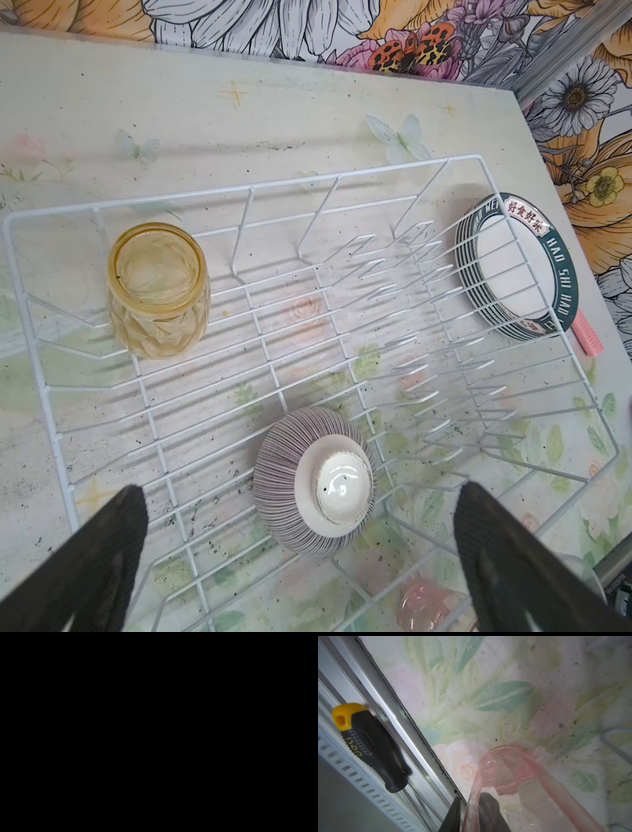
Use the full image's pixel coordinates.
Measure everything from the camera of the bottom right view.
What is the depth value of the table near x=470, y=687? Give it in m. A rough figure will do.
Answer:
Approximately 0.10 metres.
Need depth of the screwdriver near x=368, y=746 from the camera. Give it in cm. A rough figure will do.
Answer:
Approximately 10 centimetres.
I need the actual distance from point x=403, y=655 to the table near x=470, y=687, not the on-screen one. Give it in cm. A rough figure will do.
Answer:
Approximately 6 centimetres.
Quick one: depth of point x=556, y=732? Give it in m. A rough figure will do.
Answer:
Approximately 0.11 metres.
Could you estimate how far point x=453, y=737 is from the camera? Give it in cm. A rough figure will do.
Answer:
Approximately 12 centimetres.
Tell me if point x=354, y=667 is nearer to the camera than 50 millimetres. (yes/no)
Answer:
No.
